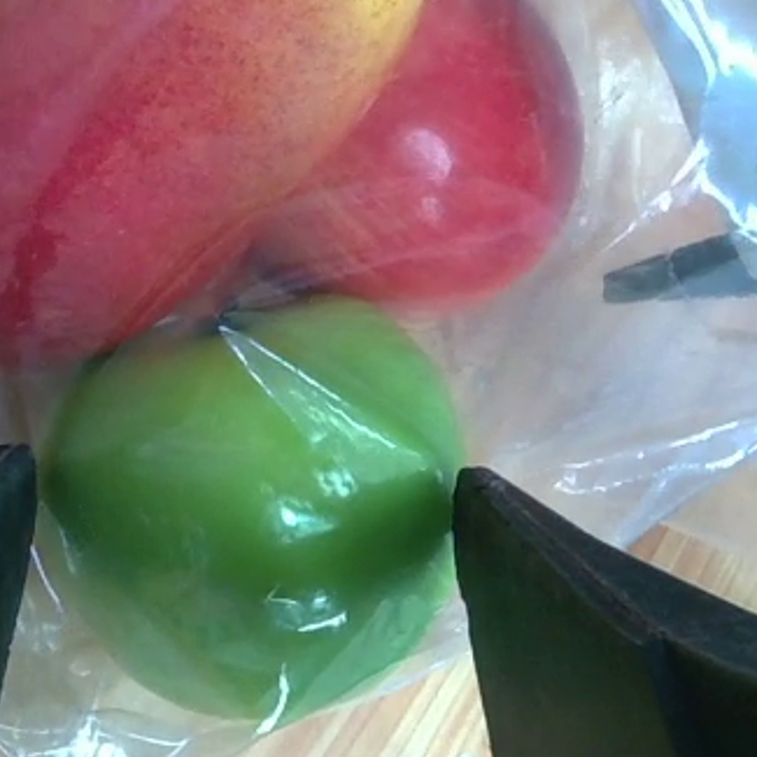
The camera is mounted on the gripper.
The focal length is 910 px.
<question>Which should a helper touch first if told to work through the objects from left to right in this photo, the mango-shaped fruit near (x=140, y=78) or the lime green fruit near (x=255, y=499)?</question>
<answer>The mango-shaped fruit.</answer>
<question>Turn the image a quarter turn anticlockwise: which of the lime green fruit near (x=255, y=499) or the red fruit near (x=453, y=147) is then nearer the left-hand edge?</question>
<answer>The red fruit.</answer>
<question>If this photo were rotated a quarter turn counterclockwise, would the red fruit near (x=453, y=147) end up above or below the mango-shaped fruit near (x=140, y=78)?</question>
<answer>Above.</answer>
